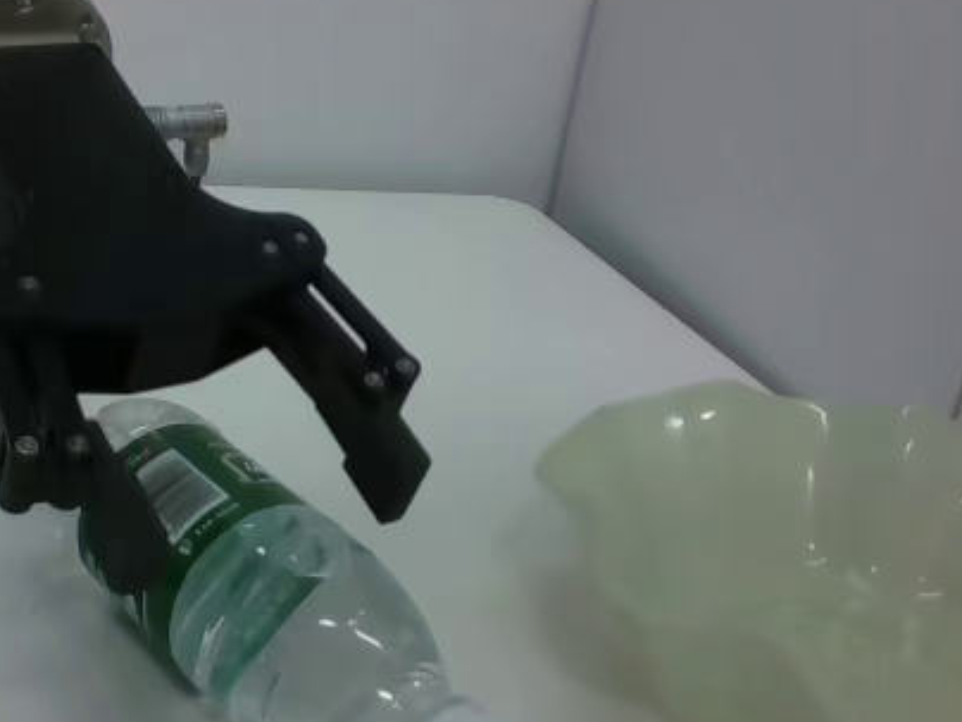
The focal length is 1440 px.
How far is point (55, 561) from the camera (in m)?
0.472
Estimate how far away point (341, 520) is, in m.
0.518
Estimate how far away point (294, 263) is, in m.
0.335
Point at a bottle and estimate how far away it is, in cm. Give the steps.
Position in the image: (275, 613)
Edge pixels: (214, 702), (366, 551)
Size in pixels = √((366 − 214)² + (702 − 551)²) = 214 px
Actual size ≈ 5.8 cm
Distance from the camera = focal length × actual size ÷ size in pixels = 1440 × 5.8 ÷ 214 = 39.0 cm
